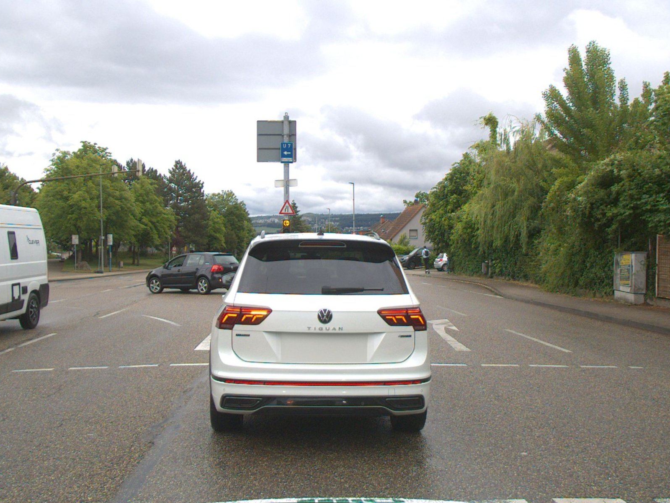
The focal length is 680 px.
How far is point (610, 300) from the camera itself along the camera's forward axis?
2036 centimetres

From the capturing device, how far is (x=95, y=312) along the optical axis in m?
17.7

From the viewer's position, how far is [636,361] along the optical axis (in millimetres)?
9940

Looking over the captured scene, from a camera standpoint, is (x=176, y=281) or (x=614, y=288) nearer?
(x=614, y=288)

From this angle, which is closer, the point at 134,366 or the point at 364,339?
the point at 364,339

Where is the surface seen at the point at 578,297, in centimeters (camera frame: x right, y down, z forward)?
(771, 138, 2171)

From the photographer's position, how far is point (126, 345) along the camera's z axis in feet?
36.4

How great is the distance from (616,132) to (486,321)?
11.1 metres

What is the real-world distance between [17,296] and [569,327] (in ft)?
36.6

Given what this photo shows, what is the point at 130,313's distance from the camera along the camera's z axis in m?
17.0

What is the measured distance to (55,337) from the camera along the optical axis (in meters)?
12.4

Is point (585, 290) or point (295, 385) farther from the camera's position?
point (585, 290)

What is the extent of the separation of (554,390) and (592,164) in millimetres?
16280

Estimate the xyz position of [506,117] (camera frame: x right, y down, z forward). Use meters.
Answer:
(8.36, -6.24, 33.28)

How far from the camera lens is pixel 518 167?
96.8 ft

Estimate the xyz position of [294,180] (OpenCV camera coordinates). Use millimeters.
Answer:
(-2061, -3438, 34249)

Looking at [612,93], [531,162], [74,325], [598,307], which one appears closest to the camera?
[74,325]

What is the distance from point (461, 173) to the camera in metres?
47.2

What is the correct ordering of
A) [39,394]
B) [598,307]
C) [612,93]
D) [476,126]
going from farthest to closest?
[476,126] → [612,93] → [598,307] → [39,394]

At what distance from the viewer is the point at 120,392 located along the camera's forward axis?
7217mm

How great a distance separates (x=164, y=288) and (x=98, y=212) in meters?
33.0

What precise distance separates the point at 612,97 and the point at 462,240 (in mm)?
19638

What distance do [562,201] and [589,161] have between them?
251 cm
